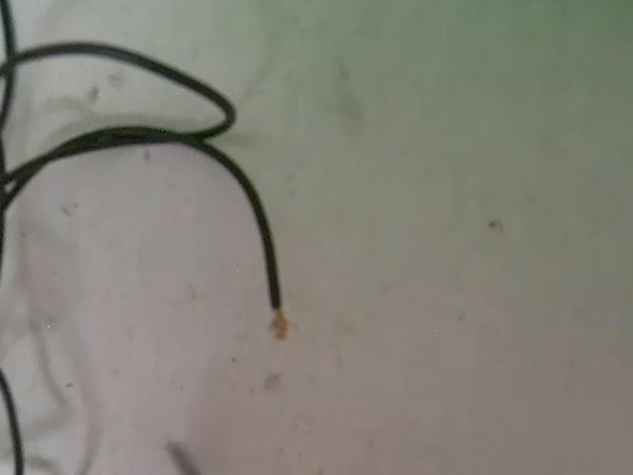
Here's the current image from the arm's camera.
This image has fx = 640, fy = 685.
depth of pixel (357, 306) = 4.8 inches
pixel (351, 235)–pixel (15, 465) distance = 3.2 inches
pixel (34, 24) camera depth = 4.8 inches
